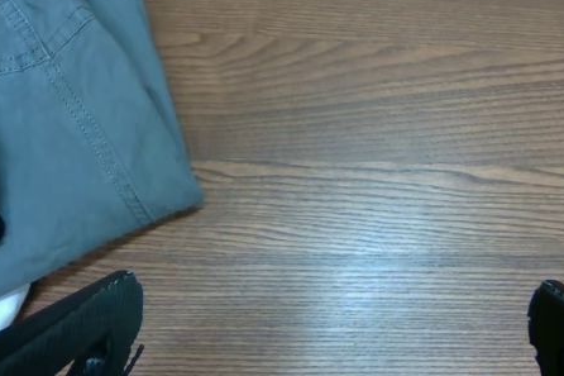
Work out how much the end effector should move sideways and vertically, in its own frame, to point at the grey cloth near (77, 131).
Left by 16.1 centimeters, down by 2.9 centimeters
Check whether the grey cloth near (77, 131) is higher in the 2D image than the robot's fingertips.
Yes
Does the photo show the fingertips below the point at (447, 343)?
No
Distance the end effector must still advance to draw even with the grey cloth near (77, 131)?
16.0 centimeters
